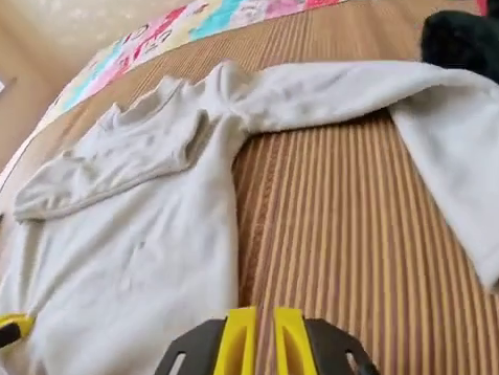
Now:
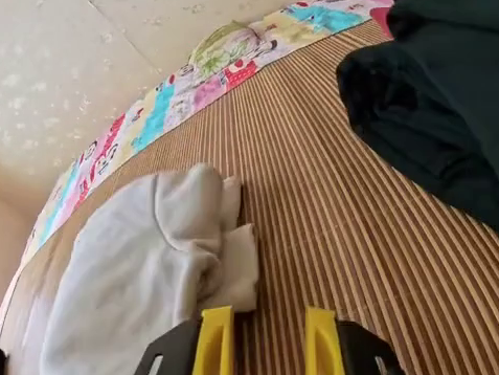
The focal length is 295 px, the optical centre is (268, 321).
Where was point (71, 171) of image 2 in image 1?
[114, 47]
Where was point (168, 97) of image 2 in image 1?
[239, 0]
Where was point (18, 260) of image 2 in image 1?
[34, 124]
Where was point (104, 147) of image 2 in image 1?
[155, 31]
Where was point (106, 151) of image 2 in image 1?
[157, 35]
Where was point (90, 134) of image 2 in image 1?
[143, 17]
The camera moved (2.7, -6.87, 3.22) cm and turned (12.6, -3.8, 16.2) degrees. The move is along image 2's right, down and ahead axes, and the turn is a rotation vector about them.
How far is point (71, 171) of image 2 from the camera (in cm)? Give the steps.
In image 1: (114, 47)
Lens distortion: too large to triangulate
Estimated depth: about 137.0 cm
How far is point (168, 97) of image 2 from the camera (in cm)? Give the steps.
In image 1: (239, 0)
Lens distortion: too large to triangulate
Estimated depth: about 93.2 cm
